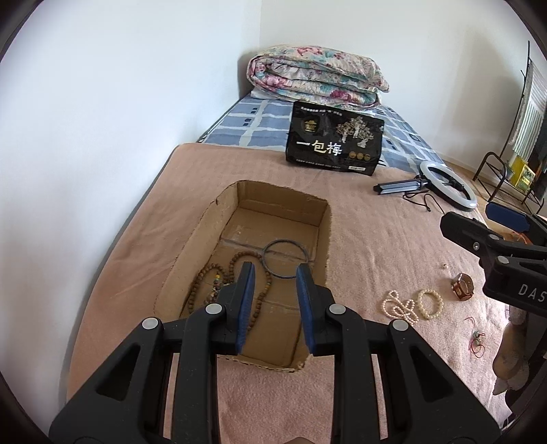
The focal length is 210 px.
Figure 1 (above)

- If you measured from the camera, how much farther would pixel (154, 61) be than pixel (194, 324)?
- By about 9.7in.
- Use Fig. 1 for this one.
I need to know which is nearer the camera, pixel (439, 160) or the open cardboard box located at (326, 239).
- That's the open cardboard box located at (326, 239).
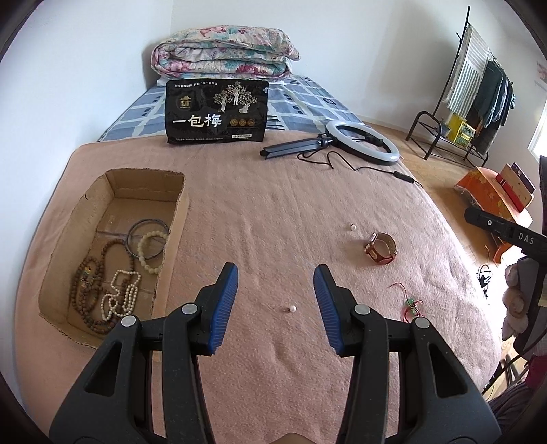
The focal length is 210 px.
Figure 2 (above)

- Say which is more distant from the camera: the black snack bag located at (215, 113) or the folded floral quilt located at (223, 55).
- The folded floral quilt is more distant.
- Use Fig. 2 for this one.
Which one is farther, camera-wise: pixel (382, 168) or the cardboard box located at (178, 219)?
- Pixel (382, 168) is the more distant one.
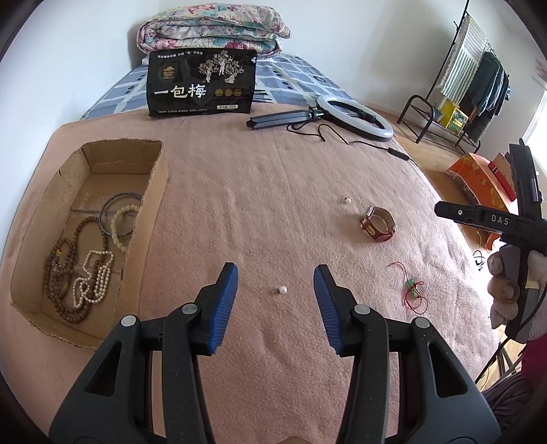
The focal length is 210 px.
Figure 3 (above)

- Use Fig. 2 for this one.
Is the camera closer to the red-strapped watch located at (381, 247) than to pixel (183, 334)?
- no
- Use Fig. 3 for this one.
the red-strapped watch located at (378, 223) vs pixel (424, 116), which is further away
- It's pixel (424, 116).
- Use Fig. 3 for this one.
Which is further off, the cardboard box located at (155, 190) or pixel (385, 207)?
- Pixel (385, 207) is more distant.
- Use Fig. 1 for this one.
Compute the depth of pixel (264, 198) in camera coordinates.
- Pixel (264, 198) sits about 14.4in away.
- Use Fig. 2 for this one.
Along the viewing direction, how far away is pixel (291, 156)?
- Roughly 18.6in from the viewpoint.
